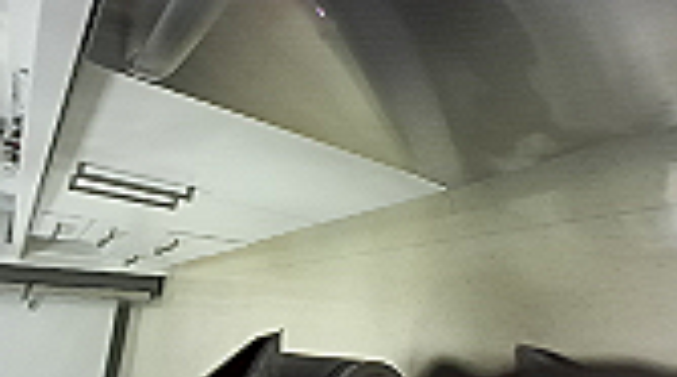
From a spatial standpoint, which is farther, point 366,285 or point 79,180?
point 366,285

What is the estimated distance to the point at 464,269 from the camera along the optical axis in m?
0.87

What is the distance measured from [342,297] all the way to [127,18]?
1.00 m

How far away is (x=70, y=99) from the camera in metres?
0.51

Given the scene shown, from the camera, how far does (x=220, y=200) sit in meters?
0.97

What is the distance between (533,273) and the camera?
760 mm

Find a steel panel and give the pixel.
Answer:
(334, 70)

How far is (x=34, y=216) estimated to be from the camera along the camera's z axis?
116.2 centimetres

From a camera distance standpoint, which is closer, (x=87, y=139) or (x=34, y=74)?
(x=34, y=74)

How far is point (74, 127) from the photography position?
60.7 cm

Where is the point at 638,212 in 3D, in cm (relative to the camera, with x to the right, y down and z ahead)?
(54.1, 4.4, 65.7)

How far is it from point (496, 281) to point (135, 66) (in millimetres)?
785

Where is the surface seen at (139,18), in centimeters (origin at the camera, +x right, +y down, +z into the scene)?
(-17.4, -15.0, 32.3)

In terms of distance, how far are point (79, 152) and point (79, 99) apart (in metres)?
0.23

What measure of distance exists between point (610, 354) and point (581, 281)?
0.13 metres

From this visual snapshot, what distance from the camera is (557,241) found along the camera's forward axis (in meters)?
0.74

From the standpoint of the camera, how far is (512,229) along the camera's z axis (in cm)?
80.9

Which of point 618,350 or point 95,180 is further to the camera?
point 95,180
